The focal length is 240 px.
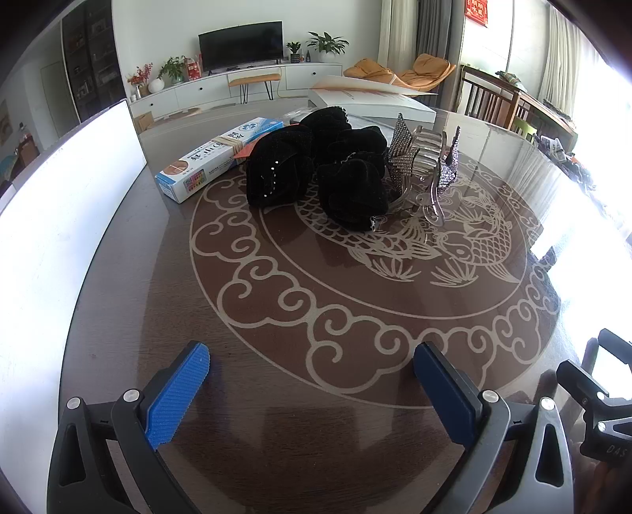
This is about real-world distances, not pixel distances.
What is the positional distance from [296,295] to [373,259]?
0.179 ft

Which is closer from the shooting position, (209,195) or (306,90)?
(209,195)

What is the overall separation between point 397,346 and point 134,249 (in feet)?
0.661

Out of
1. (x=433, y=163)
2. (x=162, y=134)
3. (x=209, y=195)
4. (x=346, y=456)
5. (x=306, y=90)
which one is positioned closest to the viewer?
(x=346, y=456)

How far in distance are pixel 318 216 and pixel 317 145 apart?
0.185ft

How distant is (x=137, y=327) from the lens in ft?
0.397

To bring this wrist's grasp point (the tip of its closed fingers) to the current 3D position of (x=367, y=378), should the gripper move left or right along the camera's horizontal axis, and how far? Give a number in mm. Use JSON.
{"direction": "right", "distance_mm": 28}

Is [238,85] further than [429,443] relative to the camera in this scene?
Yes

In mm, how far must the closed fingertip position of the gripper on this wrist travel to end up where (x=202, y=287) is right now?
72

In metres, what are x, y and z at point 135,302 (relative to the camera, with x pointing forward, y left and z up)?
(0.131, 0.116, -0.019)

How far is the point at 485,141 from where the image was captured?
0.326m

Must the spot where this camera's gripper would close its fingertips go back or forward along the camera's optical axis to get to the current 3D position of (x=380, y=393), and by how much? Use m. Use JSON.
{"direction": "back", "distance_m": 0.027}

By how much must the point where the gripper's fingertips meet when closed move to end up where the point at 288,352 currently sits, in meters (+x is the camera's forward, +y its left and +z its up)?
(-0.014, 0.011, -0.004)

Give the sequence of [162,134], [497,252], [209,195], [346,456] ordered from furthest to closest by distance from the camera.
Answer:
[162,134] > [209,195] > [497,252] > [346,456]

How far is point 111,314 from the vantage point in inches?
4.92

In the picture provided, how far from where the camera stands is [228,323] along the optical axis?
12.6 centimetres

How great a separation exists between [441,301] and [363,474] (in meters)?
0.106

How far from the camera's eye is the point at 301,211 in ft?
0.585

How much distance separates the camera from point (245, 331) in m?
0.123

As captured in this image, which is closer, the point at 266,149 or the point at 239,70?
the point at 266,149

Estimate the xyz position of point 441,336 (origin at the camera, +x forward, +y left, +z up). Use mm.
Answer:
(120, -74, -35)

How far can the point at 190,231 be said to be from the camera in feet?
0.552

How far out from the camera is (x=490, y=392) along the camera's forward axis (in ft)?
0.204

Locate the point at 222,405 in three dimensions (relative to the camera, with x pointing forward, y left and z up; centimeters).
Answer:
(10.0, 4.2, -6.3)

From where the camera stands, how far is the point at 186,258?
0.501ft

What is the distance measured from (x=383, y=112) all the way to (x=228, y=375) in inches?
16.18

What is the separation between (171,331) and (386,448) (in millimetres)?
129
